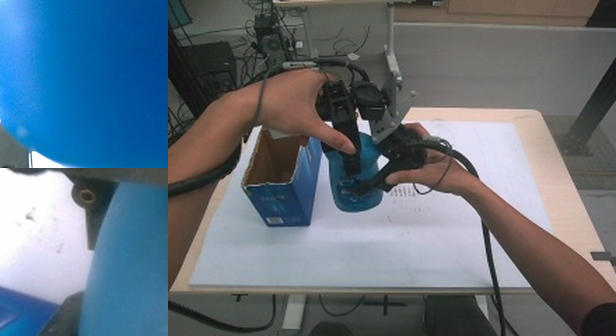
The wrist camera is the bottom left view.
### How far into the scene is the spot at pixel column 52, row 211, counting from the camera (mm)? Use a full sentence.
The depth of the spot at pixel column 52, row 211 is 378 mm.

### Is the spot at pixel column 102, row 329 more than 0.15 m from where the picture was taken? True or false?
false

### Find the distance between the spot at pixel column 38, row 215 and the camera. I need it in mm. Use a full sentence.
The camera sees the spot at pixel column 38, row 215 at a depth of 382 mm.

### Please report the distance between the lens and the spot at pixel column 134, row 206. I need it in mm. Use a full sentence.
The distance between the lens and the spot at pixel column 134, row 206 is 78 mm.

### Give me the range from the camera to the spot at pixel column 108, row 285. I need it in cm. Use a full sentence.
The z-distance from the camera to the spot at pixel column 108, row 285 is 7.6 cm.

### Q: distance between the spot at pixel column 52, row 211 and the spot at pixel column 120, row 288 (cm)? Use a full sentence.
Going straight from the spot at pixel column 52, row 211 to the spot at pixel column 120, row 288 covers 31.0 cm.

